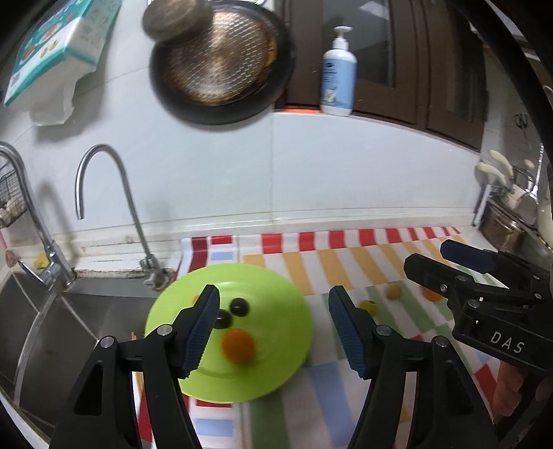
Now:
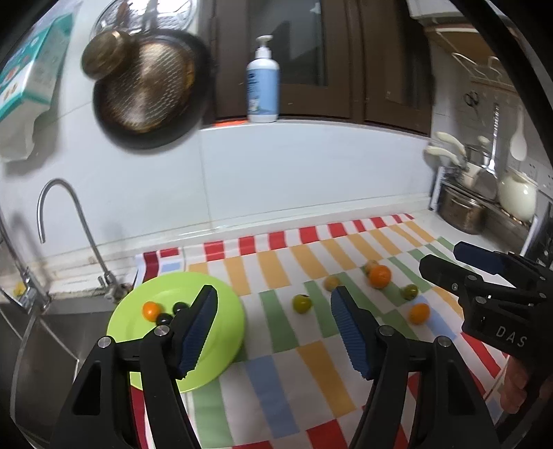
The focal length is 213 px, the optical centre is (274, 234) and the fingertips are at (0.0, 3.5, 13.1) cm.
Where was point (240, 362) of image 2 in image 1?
[305, 368]
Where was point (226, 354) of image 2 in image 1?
[292, 360]
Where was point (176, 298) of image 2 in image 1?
[233, 293]
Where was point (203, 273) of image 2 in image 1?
[259, 266]
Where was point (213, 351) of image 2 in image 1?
[276, 354]
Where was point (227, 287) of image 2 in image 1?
[288, 285]
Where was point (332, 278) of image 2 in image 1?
[393, 286]
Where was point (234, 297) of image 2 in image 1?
[296, 296]
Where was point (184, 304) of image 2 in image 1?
[243, 300]
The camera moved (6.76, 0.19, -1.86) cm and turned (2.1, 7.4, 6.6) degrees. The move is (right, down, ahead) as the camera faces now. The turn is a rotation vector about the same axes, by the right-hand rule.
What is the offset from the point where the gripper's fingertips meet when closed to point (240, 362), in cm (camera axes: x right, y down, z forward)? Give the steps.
In image 1: (305, 368)
Lens distortion: too large to triangulate
Depth ≈ 22.9 cm
Right of the camera ≈ -4.2 cm
Down from the camera ≈ 15.9 cm
Offset = (right, down, depth) − fingertips = (-4.2, 15.9, 22.9) − (0.0, 3.5, 13.1) = (-4.2, 12.4, 9.8) cm
Is that point where the fingertips would close? no
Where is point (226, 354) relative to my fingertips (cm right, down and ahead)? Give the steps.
In image 1: (292, 360)
Lens distortion: too large to triangulate
Depth ≈ 22.3 cm
Right of the camera ≈ -5.8 cm
Down from the camera ≈ 14.5 cm
Offset = (right, down, depth) − fingertips = (-5.8, 14.5, 22.3) − (0.0, 3.5, 13.1) = (-5.8, 11.0, 9.2) cm
Is that point where the fingertips would close? no
